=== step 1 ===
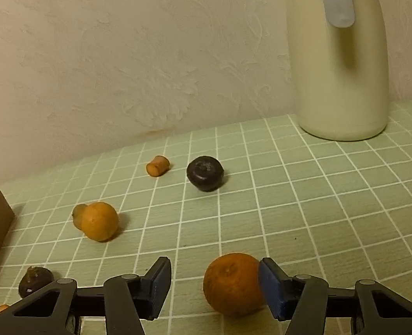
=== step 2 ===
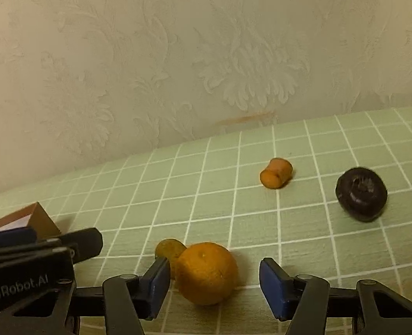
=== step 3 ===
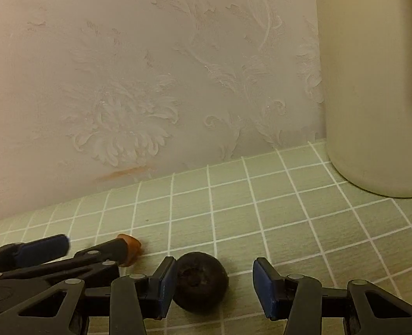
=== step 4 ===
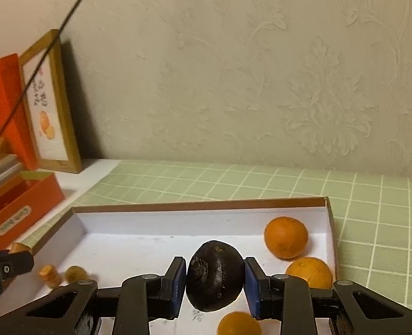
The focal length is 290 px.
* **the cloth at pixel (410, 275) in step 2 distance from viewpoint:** 13.7 centimetres
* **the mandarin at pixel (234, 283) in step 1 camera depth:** 16.6 centimetres
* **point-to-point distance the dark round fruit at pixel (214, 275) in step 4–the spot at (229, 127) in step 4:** 37.8 centimetres
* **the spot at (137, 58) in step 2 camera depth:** 34.1 centimetres
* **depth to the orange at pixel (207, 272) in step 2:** 16.0 centimetres
